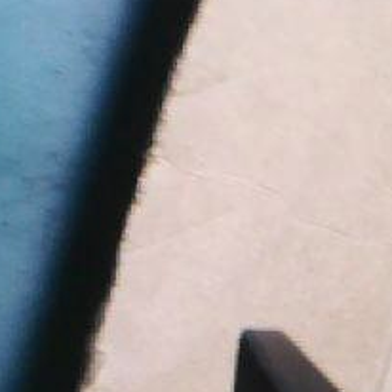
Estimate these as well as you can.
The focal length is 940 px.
- Camera distance of the spot at pixel [202, 158]? Use a full sentence.
- In camera coordinates, the spot at pixel [202, 158] has a depth of 24.7cm.
- Depth reading at the spot at pixel [248, 177]? Use a full sentence.
- Along the camera's viewing axis, the spot at pixel [248, 177] is 25.3cm out.
- What's the 3D distance the spot at pixel [221, 284] to the spot at pixel [35, 253]? Use a full sentence.
- The distance separating the spot at pixel [221, 284] and the spot at pixel [35, 253] is roughly 5.2cm.
- Estimate the camera's range to the spot at pixel [35, 253]. Use a full sentence.
- From the lens, the spot at pixel [35, 253] is about 23.6cm away.
- Please compute the straight-line distance between the spot at pixel [263, 181] and the spot at pixel [214, 166]. Use a full sentence.
- In the real scene, the spot at pixel [263, 181] and the spot at pixel [214, 166] are separated by 1.5cm, point to point.
- So how far is the spot at pixel [351, 210] from the spot at pixel [248, 177]? Use a full sentence.
- Between the spot at pixel [351, 210] and the spot at pixel [248, 177], the distance is 3.3cm.
